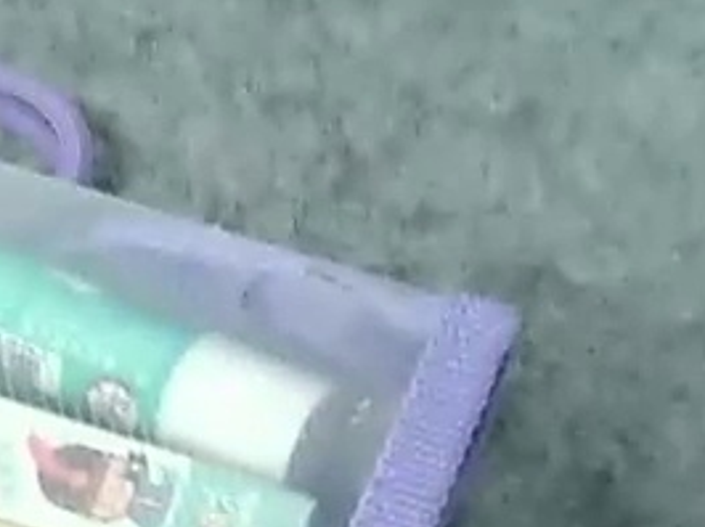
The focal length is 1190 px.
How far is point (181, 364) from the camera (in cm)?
17.3
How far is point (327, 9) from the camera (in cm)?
23.4
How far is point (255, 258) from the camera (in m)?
0.174
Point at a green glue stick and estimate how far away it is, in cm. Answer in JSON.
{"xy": [11, 327], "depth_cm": 18.3}
